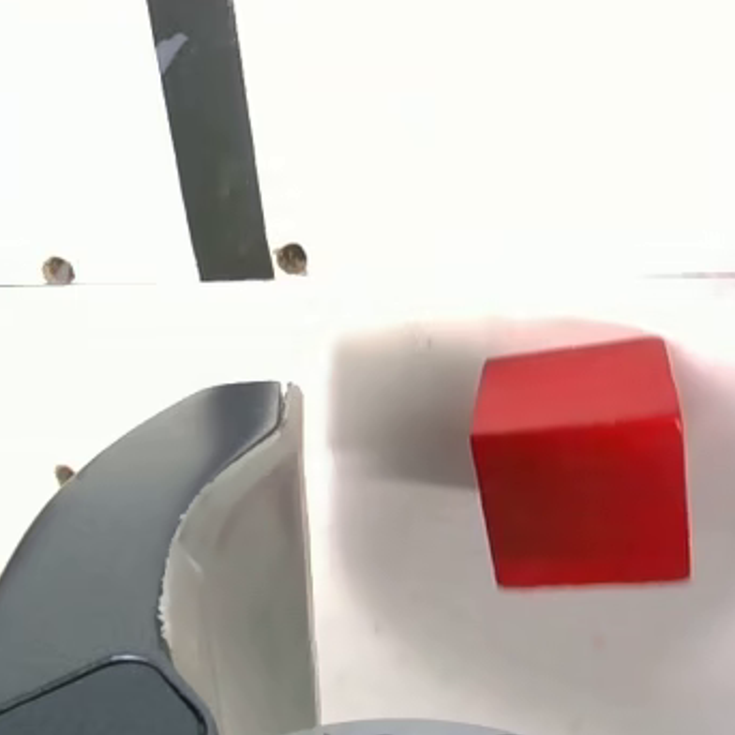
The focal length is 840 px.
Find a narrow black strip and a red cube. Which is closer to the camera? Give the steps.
Narrow black strip: at (206, 116), depth ≈ 19.0 cm
Red cube: at (581, 463), depth ≈ 16.7 cm
Comparison: 16.7 < 19.0
Answer: red cube
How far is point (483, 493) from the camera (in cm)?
17.8
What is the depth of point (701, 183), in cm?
17.1
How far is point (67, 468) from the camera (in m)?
0.258
